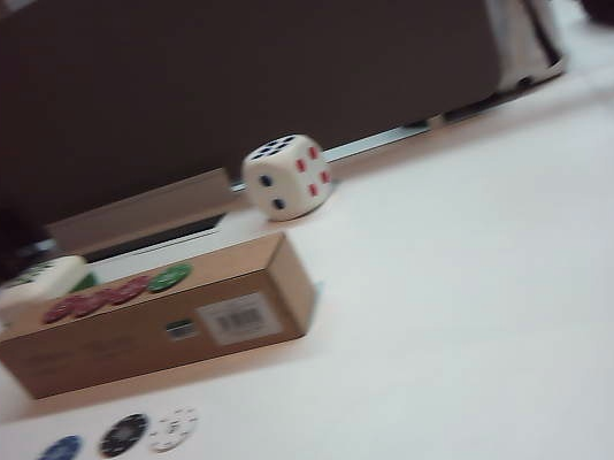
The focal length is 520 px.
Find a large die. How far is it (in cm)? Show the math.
Pixel: (285, 171)
Edge pixels: (247, 192), (326, 163)
Size in the image = sqrt((326 - 247)^2 + (192 - 163)^2) = 84 px
True size: about 10.7 cm
Depth = focal length * true size / size in the image = 520 * 10.7 / 84 = 66.2 cm
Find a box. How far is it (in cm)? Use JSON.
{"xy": [244, 298], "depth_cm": 40.5}
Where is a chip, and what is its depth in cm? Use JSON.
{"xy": [55, 459], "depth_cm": 40.4}
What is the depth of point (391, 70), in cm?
70.0
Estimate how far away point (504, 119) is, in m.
0.679
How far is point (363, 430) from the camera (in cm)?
30.9
